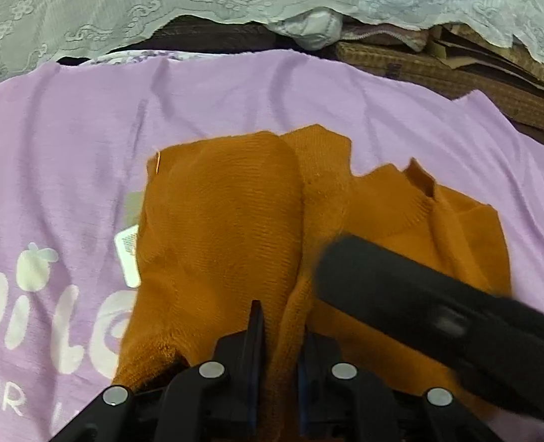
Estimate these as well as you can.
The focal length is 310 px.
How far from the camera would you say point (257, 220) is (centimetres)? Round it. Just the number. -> 12
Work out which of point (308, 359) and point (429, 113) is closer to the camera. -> point (308, 359)
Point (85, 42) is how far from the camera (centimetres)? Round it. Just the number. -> 40
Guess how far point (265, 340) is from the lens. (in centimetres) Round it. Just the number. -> 10
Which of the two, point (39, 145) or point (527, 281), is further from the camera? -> point (39, 145)
